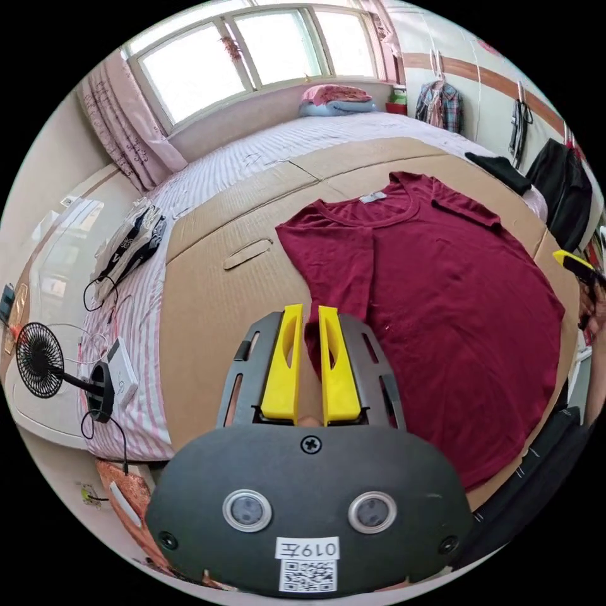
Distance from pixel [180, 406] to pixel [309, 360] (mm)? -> 306
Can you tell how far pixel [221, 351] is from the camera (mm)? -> 328
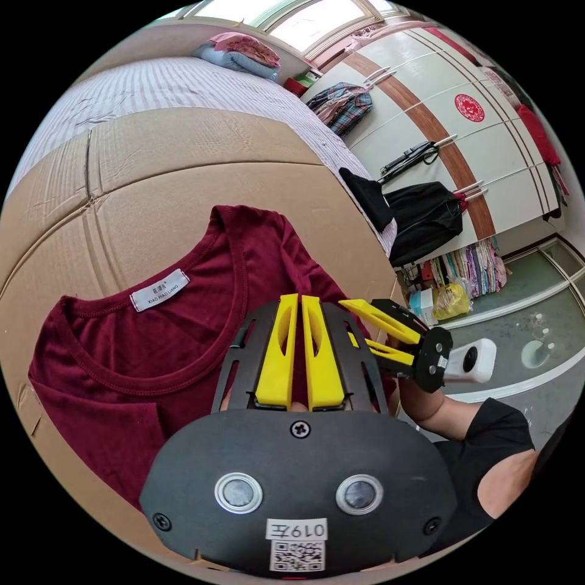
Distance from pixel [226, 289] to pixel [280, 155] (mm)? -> 512
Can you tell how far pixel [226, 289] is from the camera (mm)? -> 250
